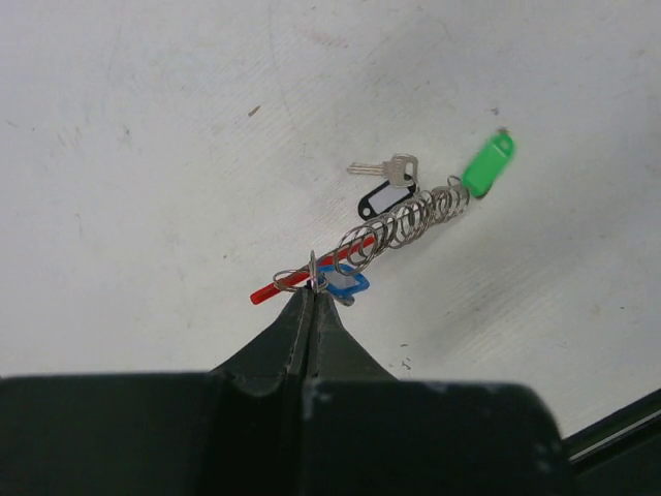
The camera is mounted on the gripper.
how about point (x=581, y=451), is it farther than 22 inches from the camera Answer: No
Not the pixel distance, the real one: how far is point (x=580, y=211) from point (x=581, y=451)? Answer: Somewhere around 17.6 centimetres.
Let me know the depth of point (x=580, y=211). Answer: 27.9 centimetres, roughly.
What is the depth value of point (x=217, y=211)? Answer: Approximately 34.8 centimetres.
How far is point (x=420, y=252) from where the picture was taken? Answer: Approximately 30.9 centimetres.
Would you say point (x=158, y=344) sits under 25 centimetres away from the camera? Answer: No
